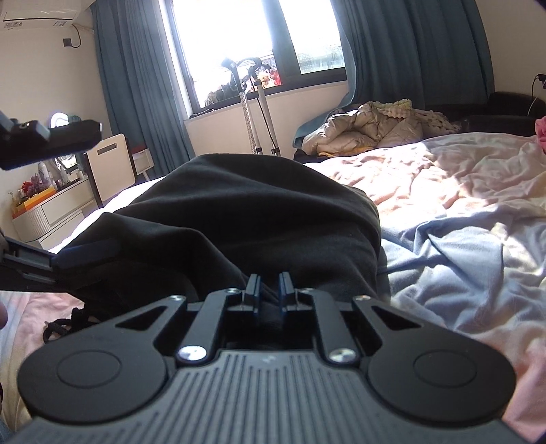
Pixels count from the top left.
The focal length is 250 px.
How far from the camera would you say the rumpled pink-and-white bed at (444, 191) is in m? Roughly is fine. Digits only. Answer: 0.3
Where along the depth axis is the surface at (307, 76), counting from the camera in m? Roughly is fine. Digits only. Answer: 1.6
Pick the farther one: the surface at (478, 288) or the surface at (189, 12). Answer: surface at (189, 12)
